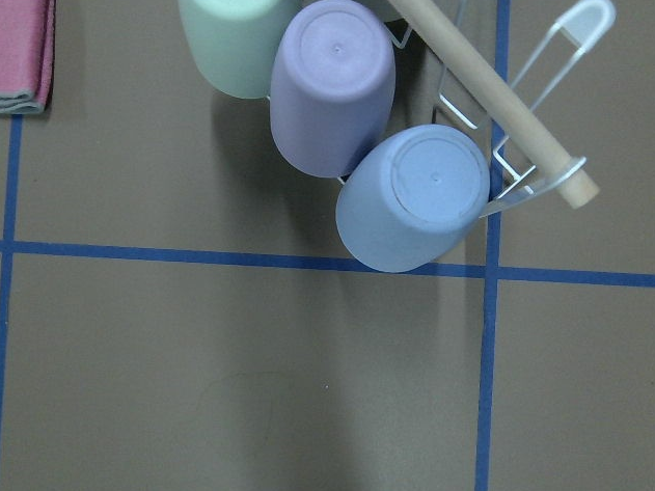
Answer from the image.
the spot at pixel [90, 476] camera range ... 41.0cm
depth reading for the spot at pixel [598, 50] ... 39.6cm
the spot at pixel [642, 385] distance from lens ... 38.5cm
